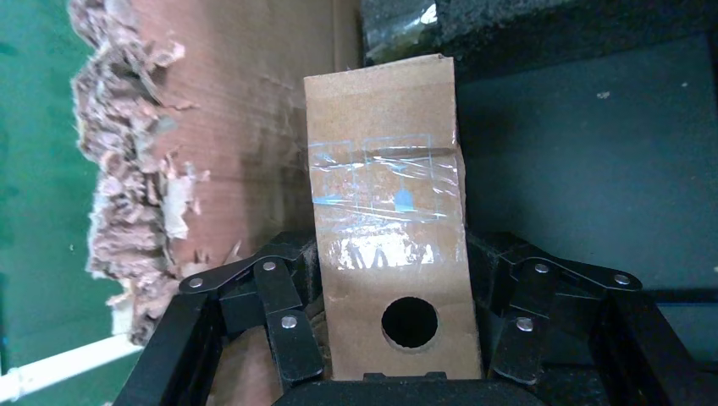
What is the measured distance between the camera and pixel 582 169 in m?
0.226

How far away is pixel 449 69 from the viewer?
0.126 metres

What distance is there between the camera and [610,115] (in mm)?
219

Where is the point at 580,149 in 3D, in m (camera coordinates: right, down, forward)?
(0.136, -0.036, 0.226)

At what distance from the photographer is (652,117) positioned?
0.212 metres

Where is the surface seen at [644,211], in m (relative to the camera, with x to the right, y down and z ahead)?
(0.169, 0.002, 0.216)

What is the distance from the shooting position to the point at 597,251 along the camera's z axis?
226 mm

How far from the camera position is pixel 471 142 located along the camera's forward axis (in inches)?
9.80

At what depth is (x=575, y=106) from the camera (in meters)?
0.226

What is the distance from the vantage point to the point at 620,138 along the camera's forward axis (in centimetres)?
21.8

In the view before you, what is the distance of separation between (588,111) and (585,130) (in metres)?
0.012

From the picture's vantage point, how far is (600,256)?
225 mm

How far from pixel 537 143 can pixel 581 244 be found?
69mm

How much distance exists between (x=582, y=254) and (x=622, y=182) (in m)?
0.049

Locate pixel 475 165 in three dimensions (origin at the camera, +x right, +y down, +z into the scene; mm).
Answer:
(78, -29, 248)
